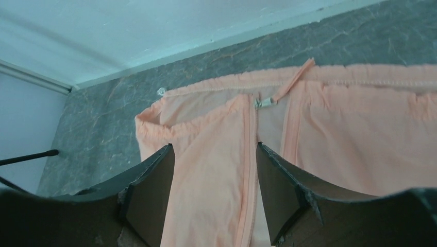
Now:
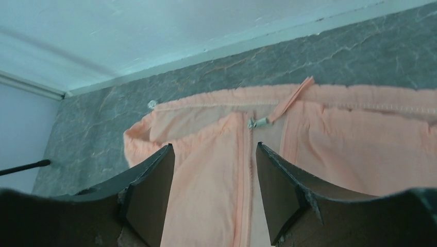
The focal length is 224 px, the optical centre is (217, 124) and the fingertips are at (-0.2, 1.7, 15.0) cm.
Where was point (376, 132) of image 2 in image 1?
[370, 104]
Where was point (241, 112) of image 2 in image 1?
[247, 94]
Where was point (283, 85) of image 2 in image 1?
[286, 68]
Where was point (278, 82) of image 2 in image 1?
[281, 65]
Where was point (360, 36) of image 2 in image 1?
[357, 21]
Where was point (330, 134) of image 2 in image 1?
[329, 108]
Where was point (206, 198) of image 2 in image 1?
[215, 173]
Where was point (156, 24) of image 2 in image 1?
[166, 15]
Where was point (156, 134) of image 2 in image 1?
[166, 117]
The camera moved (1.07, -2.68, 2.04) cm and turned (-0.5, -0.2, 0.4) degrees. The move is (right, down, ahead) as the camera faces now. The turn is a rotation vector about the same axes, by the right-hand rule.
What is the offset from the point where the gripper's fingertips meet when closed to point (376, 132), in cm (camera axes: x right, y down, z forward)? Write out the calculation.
Same point in image 1: (370, 104)
Lens distortion: small
With the camera's turn undone = (370, 104) rotated by (0.5, 0.2, -0.4) degrees = (371, 101)
Parallax in y = 101 − 132 = -31 px
Pixels from centre = 101 − 124 = -23 px
Depth = (focal length × move down − pixels from centre × move ahead) / parallax = (224 × (-2.68) − (-23) × 2.04) / (-31) = (-600.32 − (-46.92)) / (-31) = -553.4 / (-31) = 17.9 cm
Right of the camera ≈ 12.9 cm
Down from the camera ≈ 0.7 cm
Offset = (right, down, depth) − fingertips = (12.9, 0.7, 17.9) − (-0.2, 1.7, 15.0) = (13.1, -1.0, 2.9) cm
Is that point where the fingertips would close? no
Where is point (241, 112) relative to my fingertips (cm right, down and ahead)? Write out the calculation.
Same point in image 1: (247, 94)
Lens distortion: small
With the camera's turn undone = (247, 94) rotated by (0.5, 0.2, -0.4) degrees = (248, 92)
Parallax in y = 92 − 112 = -20 px
Pixels from centre = 92 − 124 = -32 px
Depth = (focal length × move down − pixels from centre × move ahead) / parallax = (224 × (-2.68) − (-32) × 2.04) / (-20) = (-600.32 − (-65.28)) / (-20) = -535.04 / (-20) = 26.8 cm
Right of the camera = (x − centre x) × depth / focal length = (241 − 217) × 26.8 / 224 = 2.9 cm
Down from the camera = (y − centre y) × depth / focal length = (112 − 124) × 26.8 / 224 = -1.4 cm
Offset = (right, down, depth) − fingertips = (2.9, -1.4, 26.8) − (-0.2, 1.7, 15.0) = (3.1, -3.1, 11.8) cm
Is that point where the fingertips would close? no
